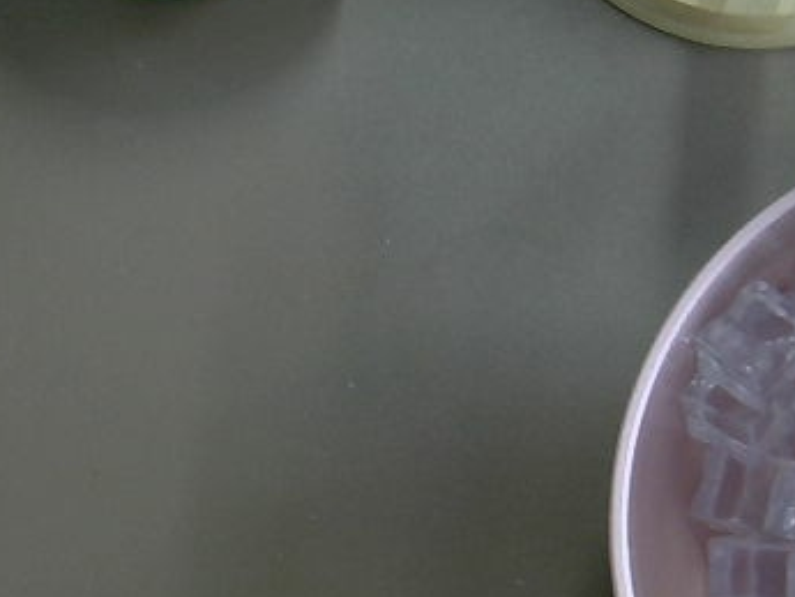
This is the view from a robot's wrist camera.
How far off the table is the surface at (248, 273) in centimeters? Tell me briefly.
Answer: Its height is 0.0 cm.
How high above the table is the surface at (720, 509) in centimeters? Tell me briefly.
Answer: Its height is 2.6 cm.
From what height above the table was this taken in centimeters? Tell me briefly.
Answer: The camera is at 33.6 cm.
